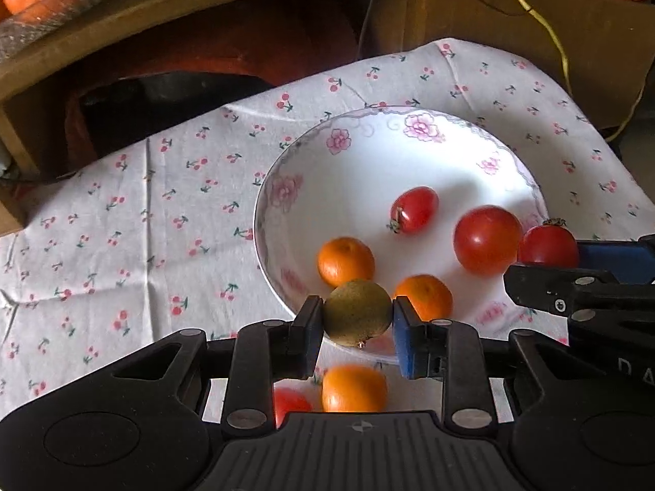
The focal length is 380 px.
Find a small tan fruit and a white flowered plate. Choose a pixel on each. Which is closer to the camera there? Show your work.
Small tan fruit: at (358, 314), depth ≈ 14.0 cm
White flowered plate: at (335, 183), depth ≈ 26.7 cm
Compare the depths: 14.0 < 26.7
Closer: small tan fruit
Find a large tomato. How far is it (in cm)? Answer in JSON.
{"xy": [551, 245], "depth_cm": 15.0}
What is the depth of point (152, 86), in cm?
34.5
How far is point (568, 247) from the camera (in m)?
0.149
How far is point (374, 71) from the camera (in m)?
0.323
